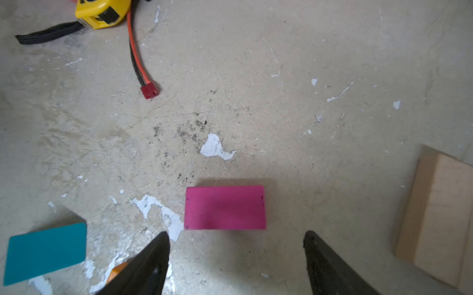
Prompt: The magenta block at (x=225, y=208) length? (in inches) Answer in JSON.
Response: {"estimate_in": 2.4}

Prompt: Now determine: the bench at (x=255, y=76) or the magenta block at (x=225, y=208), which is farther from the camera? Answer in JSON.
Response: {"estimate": "bench"}

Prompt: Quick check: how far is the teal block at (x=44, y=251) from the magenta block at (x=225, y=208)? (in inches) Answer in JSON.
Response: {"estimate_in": 5.5}

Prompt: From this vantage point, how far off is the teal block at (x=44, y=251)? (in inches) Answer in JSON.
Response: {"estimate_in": 4.9}

